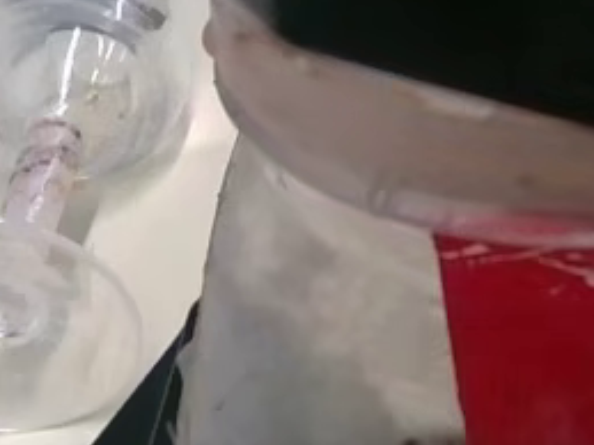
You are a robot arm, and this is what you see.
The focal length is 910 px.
(1) Along the optical axis, what's the offset from the spot at x=21, y=384 to the spot at x=127, y=168?
Options: 1.3 inches | 5.5 inches | 2.7 inches
Solution: 2.7 inches
(2) Along the optical axis, what's the offset from the spot at x=17, y=228 to the spot at x=113, y=95?
Options: 3.5 inches | 1.6 inches | 0.7 inches
Solution: 1.6 inches
(3) How far does the spot at x=120, y=115 lie from the point of view of this shot?
Options: 5.3 inches | 12.1 inches | 3.5 inches | 8.0 inches
Solution: 12.1 inches
(4) Give me the range from the camera to the spot at x=42, y=131.
Options: 23.5 inches | 49.9 inches | 105.8 inches | 11.1 inches
Solution: 11.1 inches
(5) Let me know the depth of the spot at x=28, y=161.
Options: 21.9 inches | 5.4 inches | 44.3 inches | 10.9 inches
Solution: 10.9 inches
(6) Between the spot at x=42, y=131 and the spot at x=127, y=168, what's the distance?
Options: 0.4 inches | 0.8 inches | 1.8 inches | 0.2 inches
Solution: 1.8 inches
